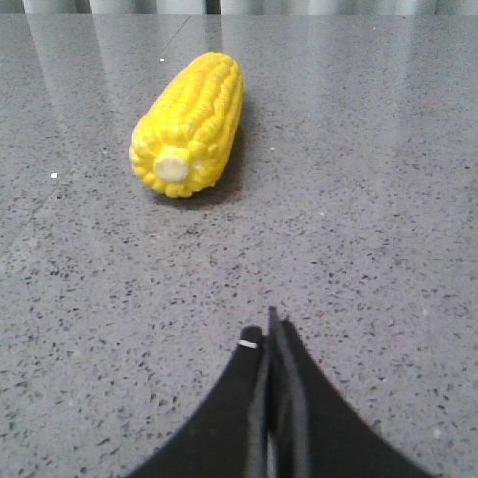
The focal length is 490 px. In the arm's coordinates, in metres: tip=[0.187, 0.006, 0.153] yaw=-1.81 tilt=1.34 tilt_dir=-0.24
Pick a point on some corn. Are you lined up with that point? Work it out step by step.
Corn: at (183, 138)
Going straight down, the gripper lands at: (281, 474)
Error right in the picture ≈ -0.041 m
Error up in the picture ≈ 0.143 m
Picture right, in the arm's axes = (cos(yaw), sin(yaw)) = (cos(-1.81), sin(-1.81)) = (-0.237, -0.972)
Picture up, in the arm's axes = (-sin(yaw), cos(yaw)) = (0.972, -0.237)
Move = error right × picture right + error up × picture up = -0.041 × (-0.237, -0.972) + 0.143 × (0.972, -0.237) = (0.149, 0.006) m
Goal = tip + move = (0.187, 0.006) + (0.149, 0.006) = (0.336, 0.012) m
Length of the move = √(0.149² + 0.006²) = 0.149 m
Lined up (within 0.02 m)? 0.149 ≥ 0.02, so no
